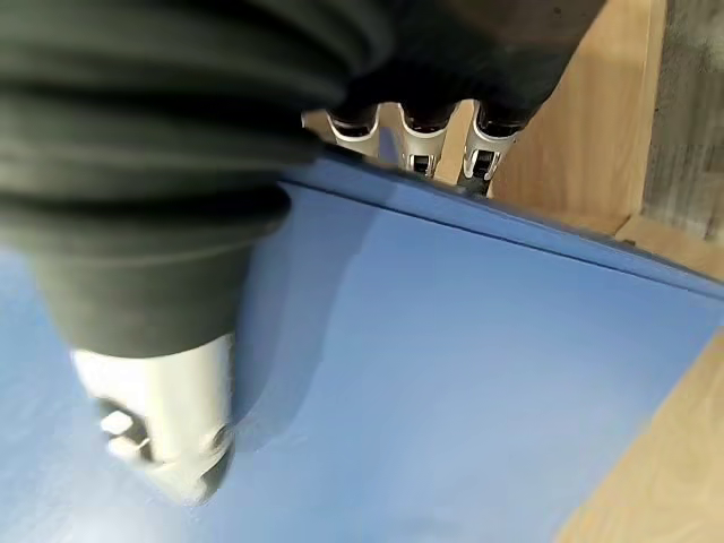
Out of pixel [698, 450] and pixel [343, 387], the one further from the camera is pixel [698, 450].
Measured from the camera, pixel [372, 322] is 0.129 m away.
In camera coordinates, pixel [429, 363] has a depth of 0.139 m.
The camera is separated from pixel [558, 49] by 0.080 m.
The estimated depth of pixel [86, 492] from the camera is 0.149 m.
